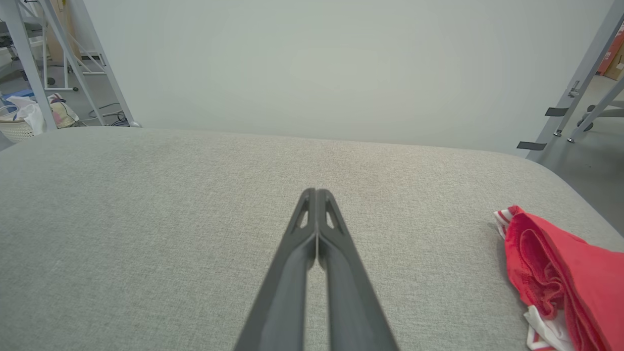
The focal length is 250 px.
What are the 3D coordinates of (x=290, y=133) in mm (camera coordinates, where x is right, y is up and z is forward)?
(-64, 123, 721)

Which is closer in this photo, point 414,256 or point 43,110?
point 414,256

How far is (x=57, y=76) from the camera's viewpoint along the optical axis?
6.913 ft

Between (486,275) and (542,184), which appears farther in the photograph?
(542,184)

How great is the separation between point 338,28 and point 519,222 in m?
0.488

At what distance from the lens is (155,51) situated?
0.644 m

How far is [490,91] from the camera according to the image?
0.560 metres

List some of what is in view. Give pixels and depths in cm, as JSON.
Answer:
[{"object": "garment", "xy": [566, 270], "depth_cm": 20.0}]

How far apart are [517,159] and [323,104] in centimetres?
42.6

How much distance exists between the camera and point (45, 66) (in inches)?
73.72

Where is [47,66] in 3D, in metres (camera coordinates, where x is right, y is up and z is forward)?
(-2.361, 0.968, 2.039)

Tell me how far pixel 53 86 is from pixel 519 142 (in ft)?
10.341

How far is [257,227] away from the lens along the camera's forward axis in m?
0.287

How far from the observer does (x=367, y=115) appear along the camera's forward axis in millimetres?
645

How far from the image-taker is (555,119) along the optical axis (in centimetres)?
57.4

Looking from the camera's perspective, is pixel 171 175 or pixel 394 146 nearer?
pixel 171 175

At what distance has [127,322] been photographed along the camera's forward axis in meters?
0.208

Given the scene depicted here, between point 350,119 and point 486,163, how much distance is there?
33.4 cm
